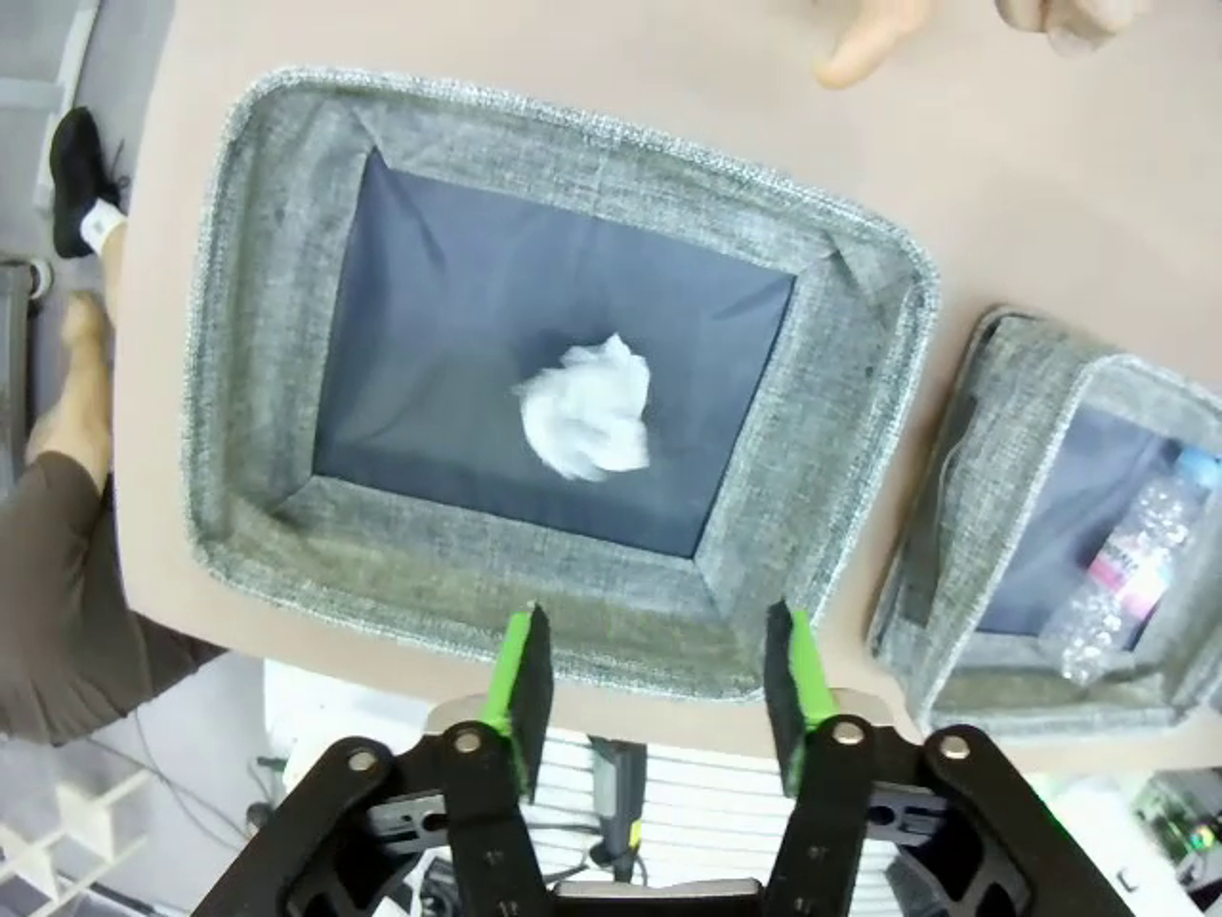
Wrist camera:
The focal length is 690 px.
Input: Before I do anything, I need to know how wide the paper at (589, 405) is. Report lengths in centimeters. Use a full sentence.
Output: The estimated width of the paper at (589, 405) is 5.8 cm.
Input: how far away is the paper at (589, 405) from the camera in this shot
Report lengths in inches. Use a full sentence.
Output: Seen from the camera, the paper at (589, 405) lies at a depth of 11.8 in.
